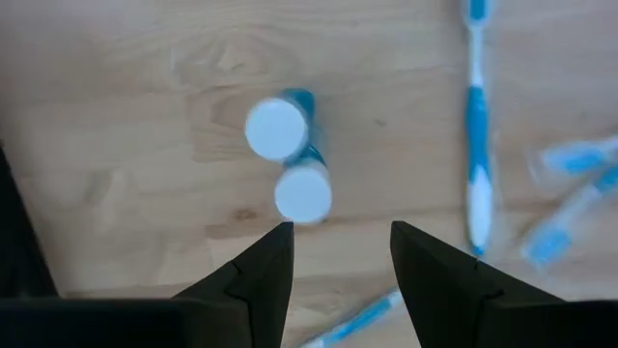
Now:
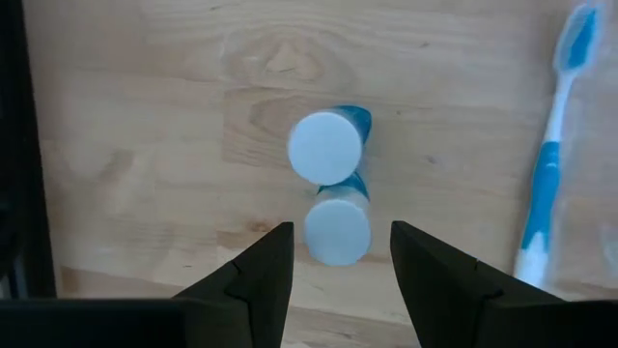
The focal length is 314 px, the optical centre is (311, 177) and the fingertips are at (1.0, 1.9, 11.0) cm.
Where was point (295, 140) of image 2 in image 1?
[251, 126]
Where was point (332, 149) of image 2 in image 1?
[282, 127]
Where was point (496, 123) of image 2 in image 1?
[426, 78]
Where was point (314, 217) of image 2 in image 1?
[281, 190]
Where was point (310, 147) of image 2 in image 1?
[264, 132]
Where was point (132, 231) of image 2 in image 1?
[125, 244]
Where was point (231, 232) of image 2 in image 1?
[217, 224]
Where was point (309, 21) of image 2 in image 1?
[245, 19]
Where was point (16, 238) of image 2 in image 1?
[17, 272]
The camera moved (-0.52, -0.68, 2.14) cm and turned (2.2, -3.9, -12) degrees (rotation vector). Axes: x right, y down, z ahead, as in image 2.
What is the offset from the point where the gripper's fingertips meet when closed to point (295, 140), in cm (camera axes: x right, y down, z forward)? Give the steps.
Same point in image 1: (251, 126)
Lens distortion: small
With the camera's turn undone = (251, 126) rotated by (-2.2, 3.9, 12) degrees = (283, 130)
Shift in x = 283 - 295 = -12 px
Pixels from centre = 283 - 311 = -28 px
Depth = (focal length * move right - pixels from centre * move ahead) / shift = (314 * (-0.52) - (-28) * 2.14) / (-12) = (-163.28 - (-59.92)) / (-12) = -103.36 / (-12) = 8.6 cm
Right of the camera = (x - centre x) * depth / focal length = (295 - 311) * 8.6 / 314 = -0.4 cm
Down from the camera = (y - centre y) * depth / focal length = (140 - 177) * 8.6 / 314 = -1.0 cm
From the fingertips = (right, down, depth) - fingertips = (-0.4, -1.0, 8.6) - (1.0, 1.9, 11.0) = (-1.4, -2.9, -2.4) cm
Between the fingers? no
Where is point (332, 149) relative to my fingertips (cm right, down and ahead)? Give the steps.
Same point in image 1: (282, 127)
Lens distortion: small
With the camera's turn undone = (282, 127) rotated by (-2.2, 3.9, 12) degrees = (313, 137)
Shift in x = 313 - 332 = -19 px
Pixels from centre = 313 - 311 = 2 px
Depth = (focal length * move right - pixels from centre * move ahead) / shift = (314 * (-0.52) - 2 * 2.14) / (-19) = (-163.28 - 4.28) / (-19) = -167.56 / (-19) = 8.8 cm
Right of the camera = (x - centre x) * depth / focal length = (332 - 311) * 8.8 / 314 = 0.6 cm
Down from the camera = (y - centre y) * depth / focal length = (149 - 177) * 8.8 / 314 = -0.8 cm
From the fingertips = (right, down, depth) - fingertips = (0.6, -0.8, 8.8) - (1.0, 1.9, 11.0) = (-0.4, -2.7, -2.2) cm
Between the fingers? no
